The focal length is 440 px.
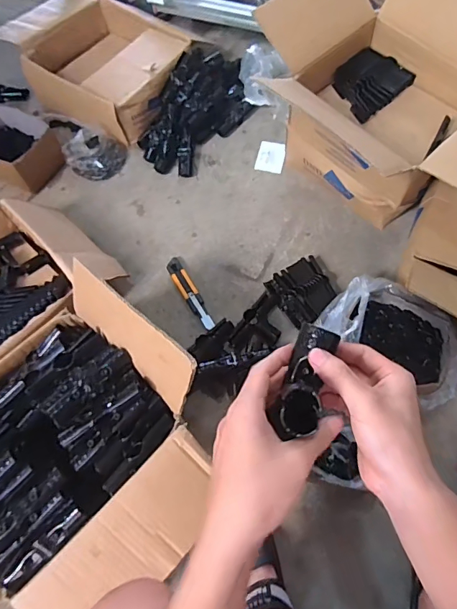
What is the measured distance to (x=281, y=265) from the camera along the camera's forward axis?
0.95 m

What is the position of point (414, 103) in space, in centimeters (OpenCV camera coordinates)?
(41.2, -44.4, 91.3)

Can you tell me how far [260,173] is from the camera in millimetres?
1062

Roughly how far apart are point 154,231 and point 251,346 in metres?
0.36

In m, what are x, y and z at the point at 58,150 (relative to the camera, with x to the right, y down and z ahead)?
(-0.391, -0.362, 1.068)

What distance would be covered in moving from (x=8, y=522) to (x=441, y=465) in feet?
2.24

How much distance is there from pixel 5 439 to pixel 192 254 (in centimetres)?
48.8

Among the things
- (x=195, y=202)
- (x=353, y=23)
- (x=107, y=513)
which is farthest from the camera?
(x=195, y=202)

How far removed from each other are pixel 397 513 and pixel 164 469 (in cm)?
40.9

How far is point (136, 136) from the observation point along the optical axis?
43.38 inches

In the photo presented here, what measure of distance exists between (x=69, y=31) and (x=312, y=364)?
116.8 centimetres

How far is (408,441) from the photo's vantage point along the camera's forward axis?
0.34 meters

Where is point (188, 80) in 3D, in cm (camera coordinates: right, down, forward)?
(-9.4, -55.1, 107.2)

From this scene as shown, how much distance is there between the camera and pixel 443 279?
0.74m

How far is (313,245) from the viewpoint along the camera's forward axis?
965 mm

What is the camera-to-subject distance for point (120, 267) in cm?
94.8

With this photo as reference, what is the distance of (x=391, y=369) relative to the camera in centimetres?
37.9

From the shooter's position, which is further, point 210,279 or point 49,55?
point 49,55

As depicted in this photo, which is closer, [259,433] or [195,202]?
[259,433]

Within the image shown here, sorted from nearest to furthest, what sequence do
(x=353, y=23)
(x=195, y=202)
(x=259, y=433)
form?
(x=259, y=433), (x=353, y=23), (x=195, y=202)

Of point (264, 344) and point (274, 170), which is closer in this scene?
point (264, 344)

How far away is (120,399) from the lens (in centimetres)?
69.4

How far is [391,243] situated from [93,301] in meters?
0.64
